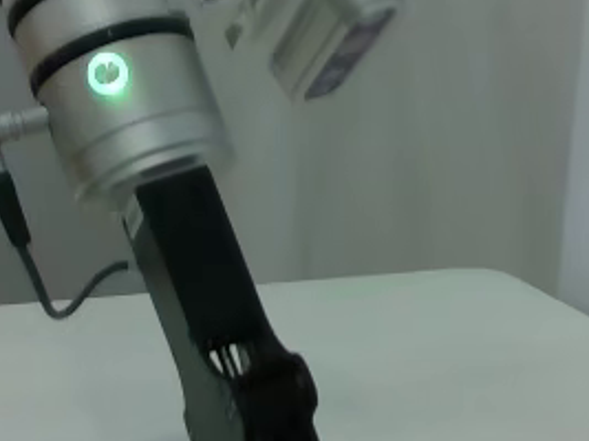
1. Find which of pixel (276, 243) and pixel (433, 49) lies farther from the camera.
Pixel (276, 243)
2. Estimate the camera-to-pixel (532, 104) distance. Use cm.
113.3cm
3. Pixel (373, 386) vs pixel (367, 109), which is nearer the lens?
Pixel (373, 386)
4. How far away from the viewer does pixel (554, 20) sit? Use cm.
109.5cm
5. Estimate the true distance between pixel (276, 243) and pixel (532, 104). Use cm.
62.3cm
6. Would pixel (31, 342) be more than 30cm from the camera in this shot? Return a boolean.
True
